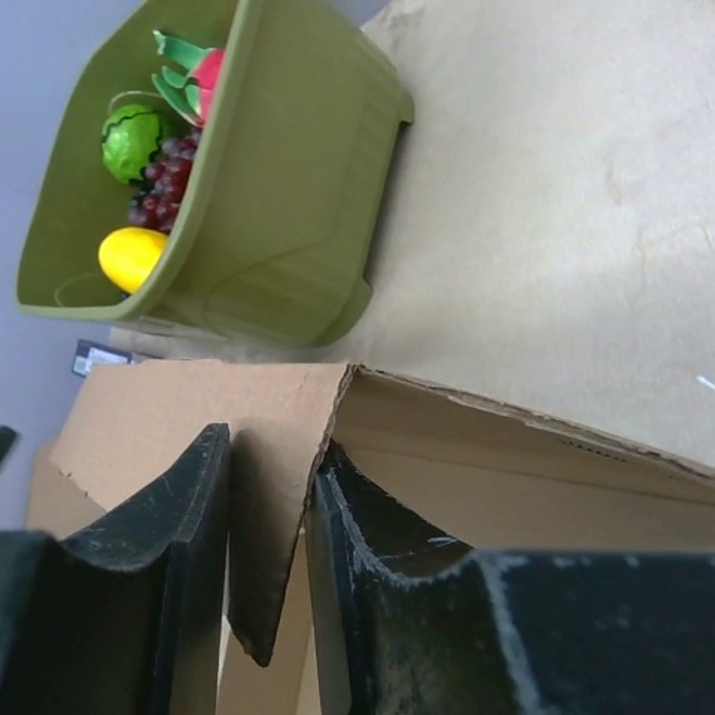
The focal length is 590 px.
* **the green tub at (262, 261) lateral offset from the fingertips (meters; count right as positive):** -0.005
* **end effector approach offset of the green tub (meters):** 0.196
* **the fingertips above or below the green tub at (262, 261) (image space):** below
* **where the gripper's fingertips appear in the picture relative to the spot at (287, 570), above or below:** above
